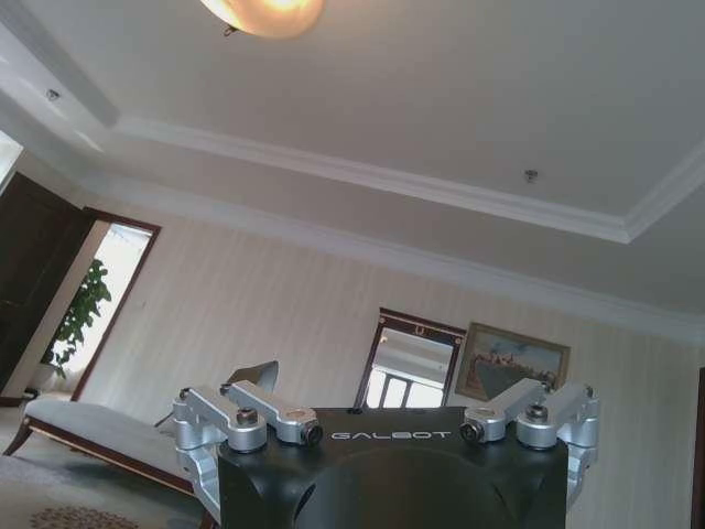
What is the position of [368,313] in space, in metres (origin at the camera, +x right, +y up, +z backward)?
(0.118, -0.379, -3.806)

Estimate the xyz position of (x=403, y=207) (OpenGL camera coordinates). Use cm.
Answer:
(36.4, 46.6, -324.5)

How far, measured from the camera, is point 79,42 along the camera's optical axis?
8.862 ft

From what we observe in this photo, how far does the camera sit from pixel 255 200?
3.948 m

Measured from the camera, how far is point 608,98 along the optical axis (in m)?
1.940

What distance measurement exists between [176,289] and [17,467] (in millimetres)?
1759

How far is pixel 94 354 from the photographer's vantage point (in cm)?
389.1

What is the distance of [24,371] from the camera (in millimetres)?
4162

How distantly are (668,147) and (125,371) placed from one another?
13.912 ft

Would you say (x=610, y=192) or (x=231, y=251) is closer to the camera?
(x=610, y=192)

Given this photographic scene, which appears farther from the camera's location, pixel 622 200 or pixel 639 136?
pixel 622 200

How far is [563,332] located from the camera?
141.03 inches

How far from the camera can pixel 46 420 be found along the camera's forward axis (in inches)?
116.91

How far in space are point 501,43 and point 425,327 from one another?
2.315 meters

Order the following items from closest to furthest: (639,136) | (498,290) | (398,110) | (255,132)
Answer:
(639,136) → (398,110) → (255,132) → (498,290)

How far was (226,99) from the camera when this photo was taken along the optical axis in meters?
2.824

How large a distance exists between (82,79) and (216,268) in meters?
1.805

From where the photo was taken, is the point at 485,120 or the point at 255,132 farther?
the point at 255,132

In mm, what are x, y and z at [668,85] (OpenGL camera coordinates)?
(1304, 770, -1796)

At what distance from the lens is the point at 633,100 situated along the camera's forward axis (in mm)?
1914

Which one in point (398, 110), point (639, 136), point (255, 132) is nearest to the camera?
point (639, 136)

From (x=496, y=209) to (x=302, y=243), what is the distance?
186.9 centimetres

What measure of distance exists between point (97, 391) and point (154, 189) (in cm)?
203.4
